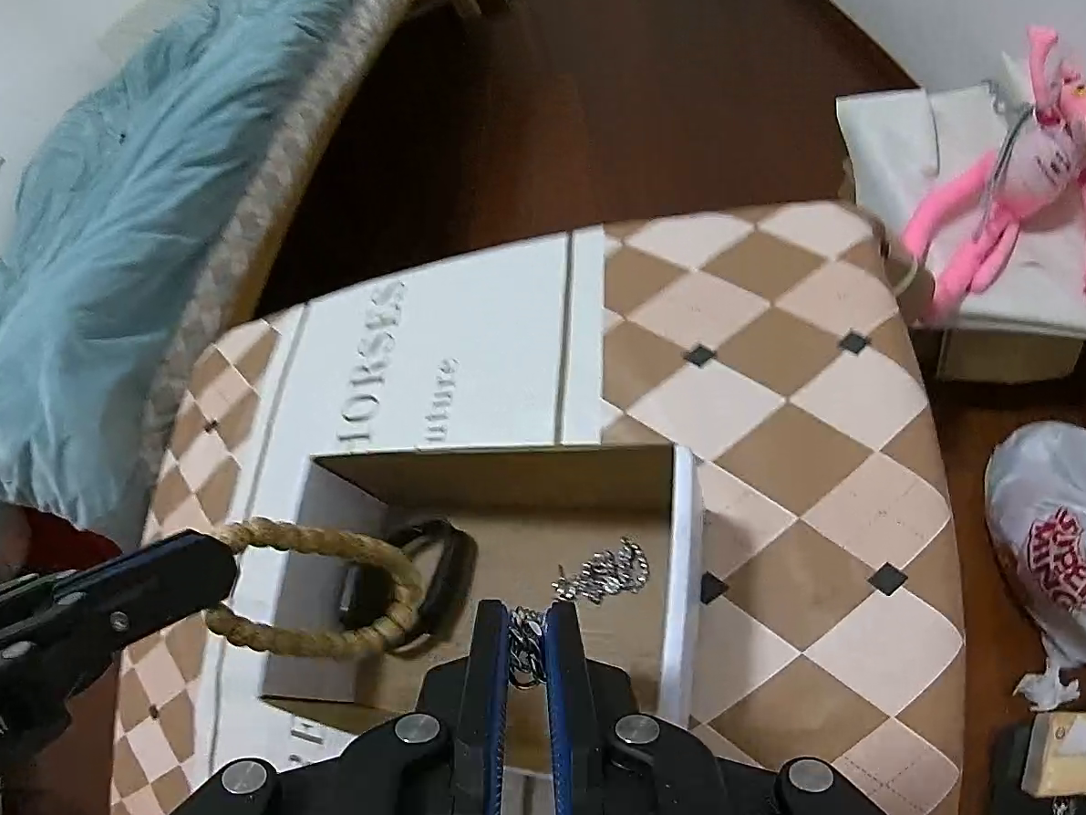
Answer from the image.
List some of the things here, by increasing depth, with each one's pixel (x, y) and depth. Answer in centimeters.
1. black strap: [367, 590]; 27.1 cm
2. open cardboard box: [530, 514]; 27.7 cm

